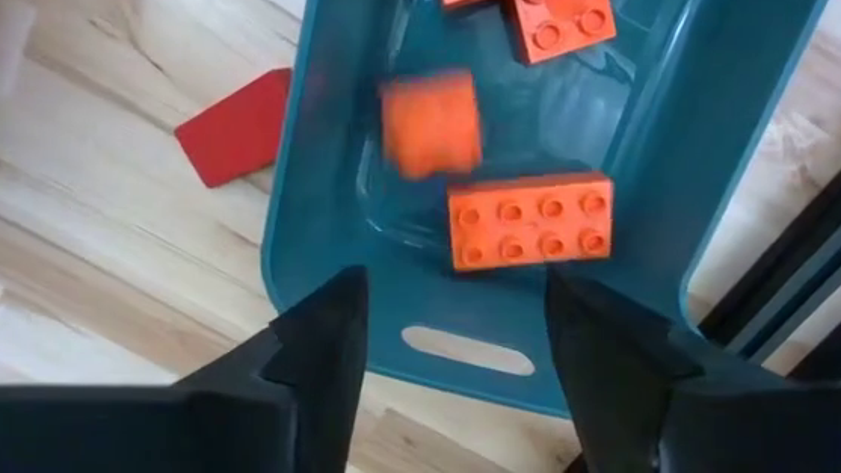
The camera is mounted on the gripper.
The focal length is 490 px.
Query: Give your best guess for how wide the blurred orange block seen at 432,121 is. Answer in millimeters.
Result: approximately 35 mm
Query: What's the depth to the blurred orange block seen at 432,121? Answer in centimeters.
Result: approximately 17.2 cm
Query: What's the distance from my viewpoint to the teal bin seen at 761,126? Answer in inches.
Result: approximately 6.0 in
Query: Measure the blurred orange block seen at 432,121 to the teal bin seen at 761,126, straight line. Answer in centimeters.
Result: approximately 10.5 cm
